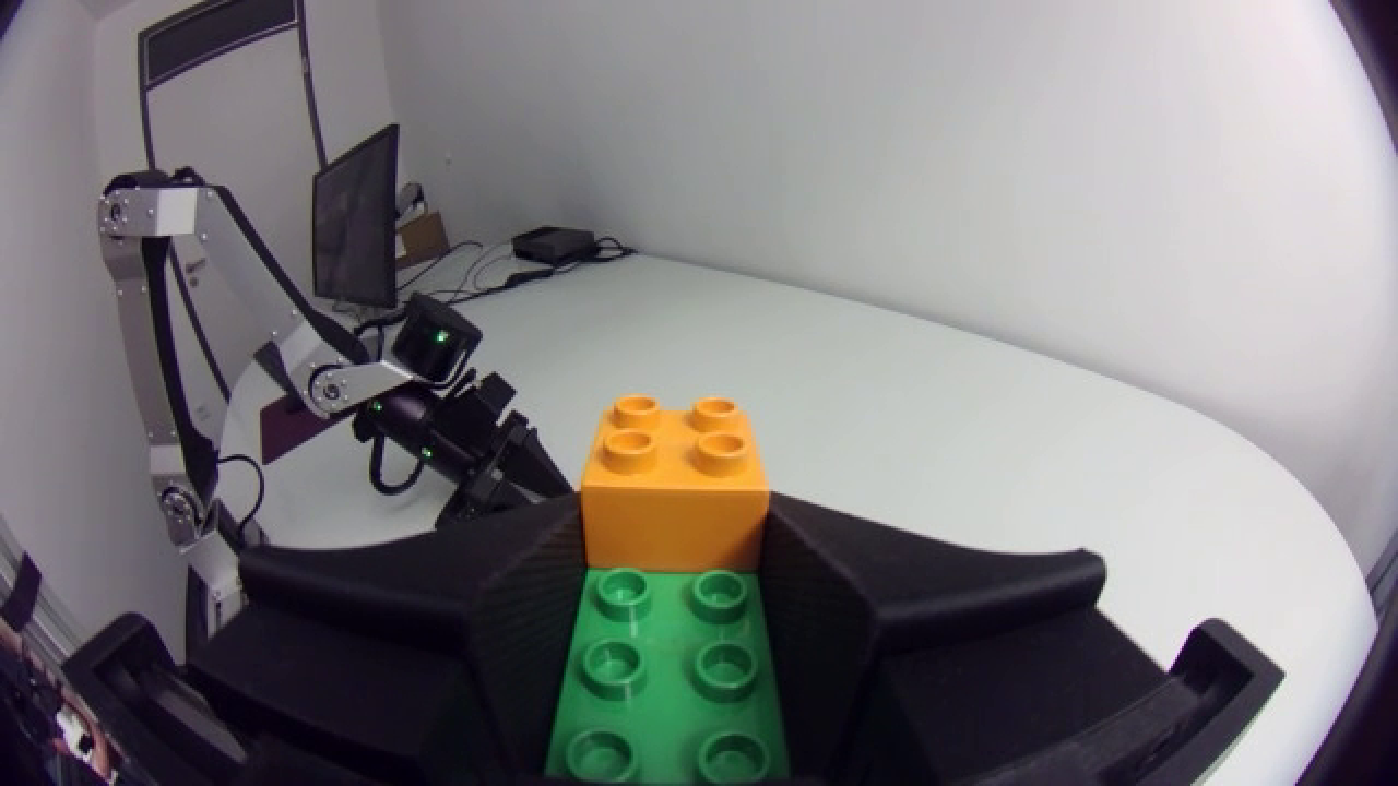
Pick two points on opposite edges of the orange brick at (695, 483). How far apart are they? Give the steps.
Physical span ~ 3.4 cm
Edges: (582, 483), (765, 483)
Span in pixels = 765 - 582 = 183 px
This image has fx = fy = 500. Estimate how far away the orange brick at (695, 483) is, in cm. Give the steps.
Depth = focal length * physical span / span in pixels = 500 * 3.4 / 183 = 9.3 cm
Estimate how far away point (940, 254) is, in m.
0.633
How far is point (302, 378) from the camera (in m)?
0.302
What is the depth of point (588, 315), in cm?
84.6
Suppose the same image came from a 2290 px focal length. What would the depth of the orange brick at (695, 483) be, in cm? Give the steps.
Depth = focal length * physical span / span in pixels = 2290 * 3.4 / 183 = 42.5 cm
